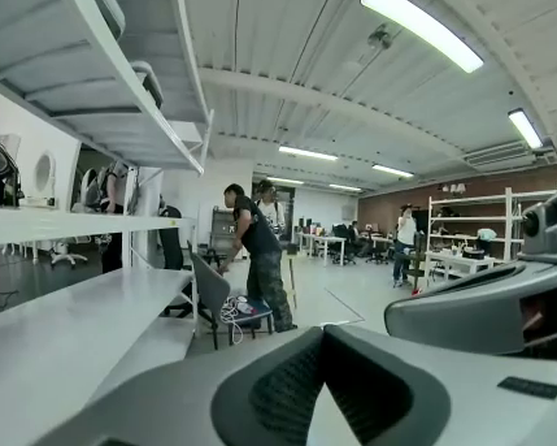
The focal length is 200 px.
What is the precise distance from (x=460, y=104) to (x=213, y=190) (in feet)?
18.021

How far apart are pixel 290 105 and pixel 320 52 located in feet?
3.723

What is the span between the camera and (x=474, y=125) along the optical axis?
1.980 m

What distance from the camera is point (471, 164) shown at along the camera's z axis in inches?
113.19

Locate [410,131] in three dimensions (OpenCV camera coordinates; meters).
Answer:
(2.163, -1.583, 2.636)

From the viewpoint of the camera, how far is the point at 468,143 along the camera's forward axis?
8.322 feet

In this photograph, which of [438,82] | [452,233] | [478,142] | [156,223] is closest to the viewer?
[156,223]

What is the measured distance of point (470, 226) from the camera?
3199mm

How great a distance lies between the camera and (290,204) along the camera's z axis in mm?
5340

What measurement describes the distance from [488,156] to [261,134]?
4.907 metres

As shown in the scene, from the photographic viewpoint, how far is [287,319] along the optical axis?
151.1cm

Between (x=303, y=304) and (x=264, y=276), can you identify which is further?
(x=303, y=304)

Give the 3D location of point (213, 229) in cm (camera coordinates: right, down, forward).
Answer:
(-168.5, 16.4, 513.0)

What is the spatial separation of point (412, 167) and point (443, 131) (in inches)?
70.29

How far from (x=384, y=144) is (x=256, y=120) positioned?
2.613 meters

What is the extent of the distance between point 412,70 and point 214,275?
9.093 feet

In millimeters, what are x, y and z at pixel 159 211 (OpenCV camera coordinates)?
(-1115, -107, 1765)

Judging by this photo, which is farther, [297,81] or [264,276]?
[297,81]

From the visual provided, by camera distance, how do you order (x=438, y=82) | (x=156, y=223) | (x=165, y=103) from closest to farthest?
(x=156, y=223), (x=165, y=103), (x=438, y=82)

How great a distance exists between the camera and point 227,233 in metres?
5.197

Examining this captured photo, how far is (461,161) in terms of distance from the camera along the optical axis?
3102 mm

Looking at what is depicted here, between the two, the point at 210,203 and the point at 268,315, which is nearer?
the point at 268,315

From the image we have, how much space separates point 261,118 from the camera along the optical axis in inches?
130.50
